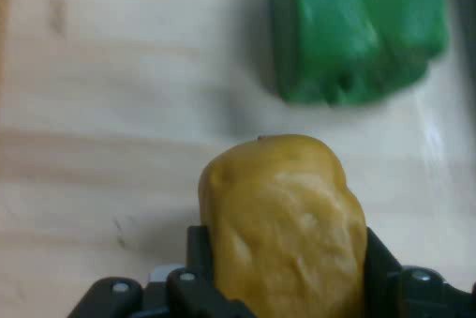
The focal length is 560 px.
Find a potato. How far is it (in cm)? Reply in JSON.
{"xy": [282, 219], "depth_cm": 15.7}
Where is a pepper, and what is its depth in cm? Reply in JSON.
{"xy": [358, 17], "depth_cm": 21.8}
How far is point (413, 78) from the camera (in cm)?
23.9
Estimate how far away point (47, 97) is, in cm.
26.9
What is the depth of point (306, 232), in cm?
15.6
